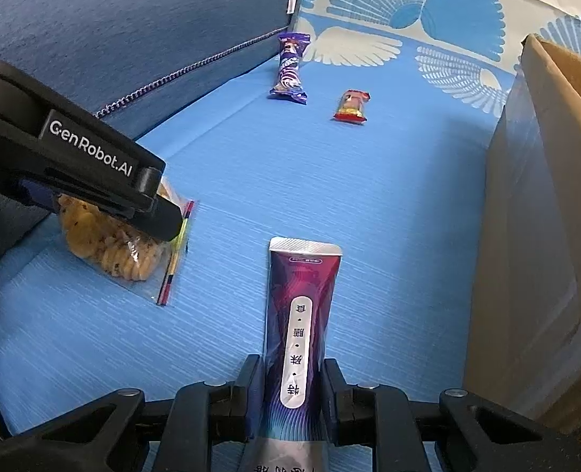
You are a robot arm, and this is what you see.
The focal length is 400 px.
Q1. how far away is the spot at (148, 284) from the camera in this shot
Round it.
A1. 20cm

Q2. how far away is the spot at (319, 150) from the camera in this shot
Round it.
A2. 32cm

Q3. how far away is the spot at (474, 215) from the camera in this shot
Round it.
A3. 28cm

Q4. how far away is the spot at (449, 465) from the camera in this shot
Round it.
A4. 7cm

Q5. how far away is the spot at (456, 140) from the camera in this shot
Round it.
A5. 37cm

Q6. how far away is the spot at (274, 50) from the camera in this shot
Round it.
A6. 54cm

